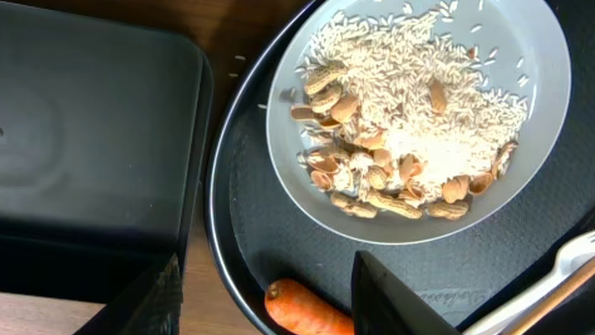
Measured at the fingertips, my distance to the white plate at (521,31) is 23.1 centimetres.
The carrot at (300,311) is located 22.6 centimetres from the end effector's fingertips.
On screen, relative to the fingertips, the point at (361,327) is lower.
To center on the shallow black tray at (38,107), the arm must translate left.
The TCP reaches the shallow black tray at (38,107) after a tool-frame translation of 14.8 centimetres left, 3.0 centimetres down and 16.9 centimetres forward.
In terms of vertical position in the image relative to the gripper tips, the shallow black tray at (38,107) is further up.
